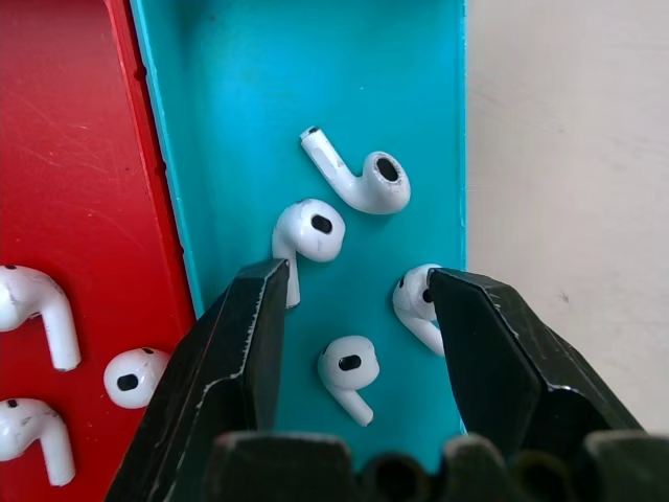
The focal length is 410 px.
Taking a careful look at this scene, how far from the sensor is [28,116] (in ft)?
0.322

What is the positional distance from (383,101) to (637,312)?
111 millimetres

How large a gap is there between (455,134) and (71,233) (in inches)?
4.03

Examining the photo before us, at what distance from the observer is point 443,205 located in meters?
0.114

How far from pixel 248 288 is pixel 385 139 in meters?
0.054

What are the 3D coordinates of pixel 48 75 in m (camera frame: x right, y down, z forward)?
(-0.065, -0.041, 0.096)

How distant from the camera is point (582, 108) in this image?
0.117 meters

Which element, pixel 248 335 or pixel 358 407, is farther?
pixel 358 407

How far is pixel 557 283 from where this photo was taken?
0.131 meters

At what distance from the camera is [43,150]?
100mm

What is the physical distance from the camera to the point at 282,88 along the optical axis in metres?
0.105

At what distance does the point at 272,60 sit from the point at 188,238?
5.0 centimetres

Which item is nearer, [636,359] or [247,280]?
[247,280]

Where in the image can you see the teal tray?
[221,105]

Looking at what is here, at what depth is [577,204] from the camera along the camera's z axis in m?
0.125

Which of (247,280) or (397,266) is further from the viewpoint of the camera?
(397,266)

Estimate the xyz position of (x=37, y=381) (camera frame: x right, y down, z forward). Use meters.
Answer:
(-0.078, 0.035, 0.110)

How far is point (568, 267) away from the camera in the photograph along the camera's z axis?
0.425 feet
